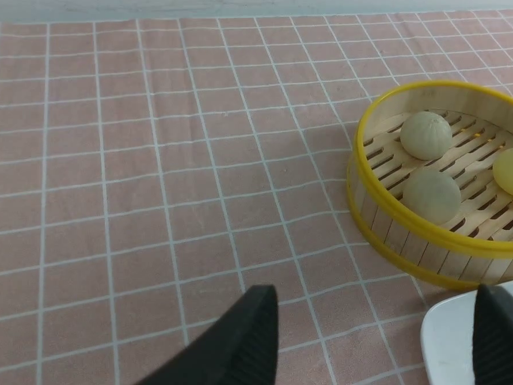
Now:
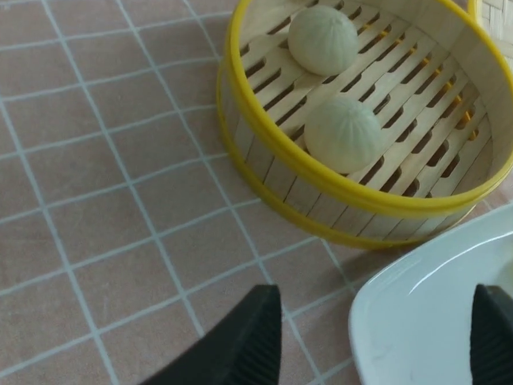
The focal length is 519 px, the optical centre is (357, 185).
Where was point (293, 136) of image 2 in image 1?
[397, 198]
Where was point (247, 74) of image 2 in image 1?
[369, 157]
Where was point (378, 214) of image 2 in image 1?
[451, 251]
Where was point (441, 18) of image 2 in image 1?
out of view
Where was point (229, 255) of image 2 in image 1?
[342, 276]
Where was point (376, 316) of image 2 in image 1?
[447, 332]
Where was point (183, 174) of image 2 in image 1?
[318, 220]
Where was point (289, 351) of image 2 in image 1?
[377, 348]
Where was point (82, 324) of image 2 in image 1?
hidden
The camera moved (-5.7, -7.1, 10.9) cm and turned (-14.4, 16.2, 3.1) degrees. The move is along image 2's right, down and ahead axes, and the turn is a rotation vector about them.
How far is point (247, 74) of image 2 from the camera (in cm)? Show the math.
Same point in image 1: (369, 157)
Lens distortion: small
Corrected for the turn = (369, 157) rotated by (14.4, -16.2, -3.1) degrees = (210, 21)
Shift in y = 21 - 74 = -53 px
Pixels from centre = 21 - 185 = -164 px
Depth = (focal length × move down - pixels from centre × move ahead) / shift = (519 × (-7.1) - (-164) × 10.9) / (-53) = (-3684.9 - (-1787.6)) / (-53) = -1897.3 / (-53) = 35.8 cm
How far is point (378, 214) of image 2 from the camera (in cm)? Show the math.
Same point in image 1: (451, 251)
Lens distortion: small
Corrected for the turn = (451, 251) rotated by (14.4, -16.2, -3.1) degrees = (302, 118)
Shift in y = 118 - 214 = -96 px
Pixels from centre = 118 - 185 = -67 px
Depth = (focal length × move down - pixels from centre × move ahead) / shift = (519 × (-7.1) - (-67) × 10.9) / (-96) = (-3684.9 - (-730.3)) / (-96) = -2954.6 / (-96) = 30.8 cm
